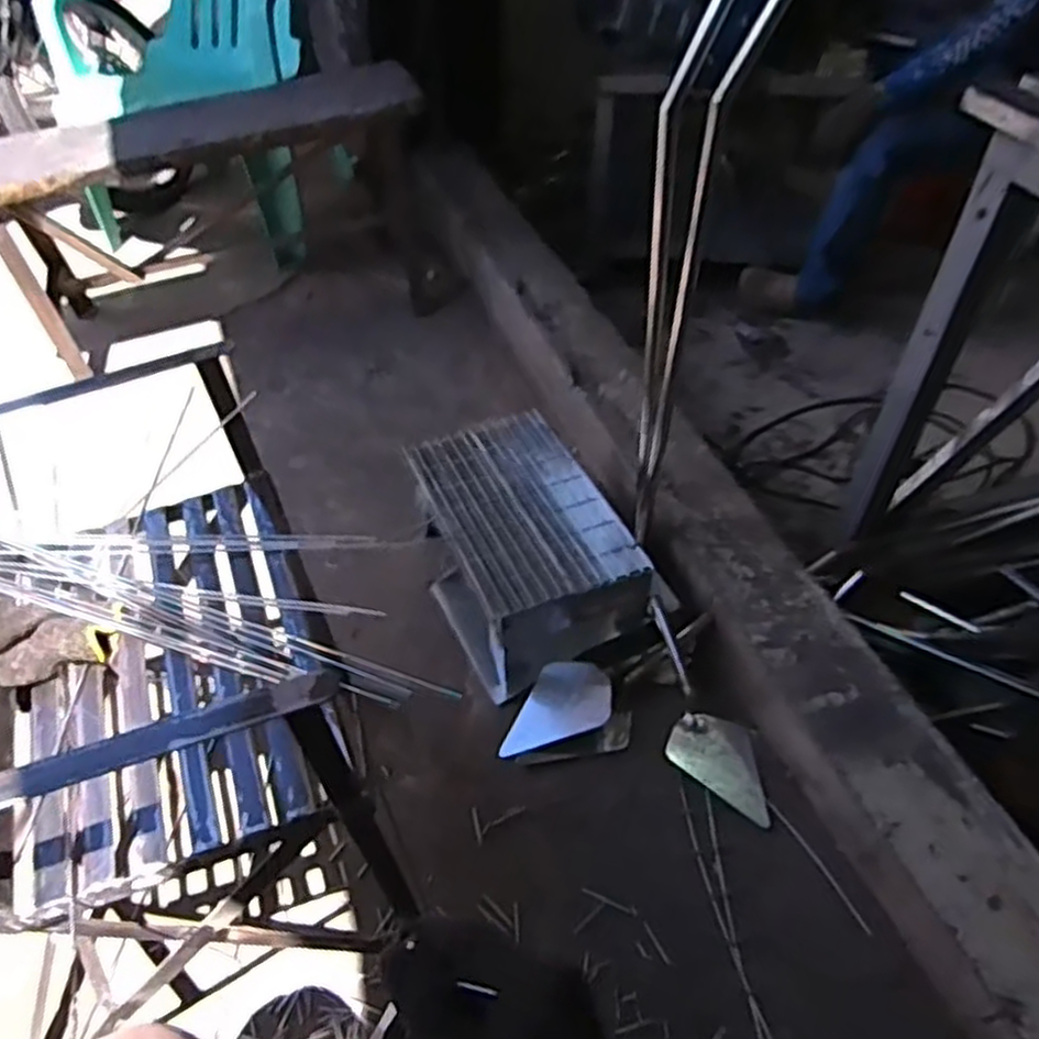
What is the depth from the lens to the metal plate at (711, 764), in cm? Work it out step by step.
Edge pixels: (666, 742), (771, 819)
Actual size across the line of sight ≈ 17.4 cm
Size in the image = √((771 - 666)² + (819 - 742)²) = 130 px
Focal length ≈ 830 px
Distance from the camera = focal length × actual size / size in the image = 830 × 17.4 / 130 = 111.1 cm
